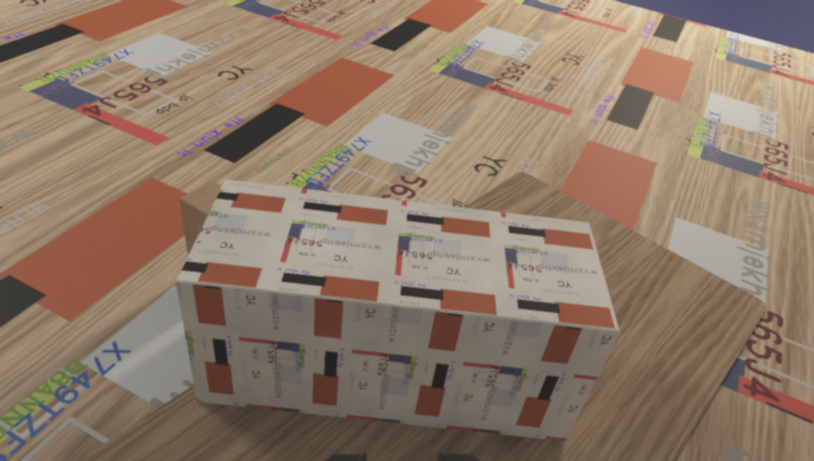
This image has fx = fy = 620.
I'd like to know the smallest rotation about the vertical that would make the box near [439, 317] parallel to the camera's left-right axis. 3°.
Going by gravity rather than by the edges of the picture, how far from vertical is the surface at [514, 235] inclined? 90°.
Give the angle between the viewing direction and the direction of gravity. 50°.
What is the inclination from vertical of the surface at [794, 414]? 90°.
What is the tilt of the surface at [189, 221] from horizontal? 90°.
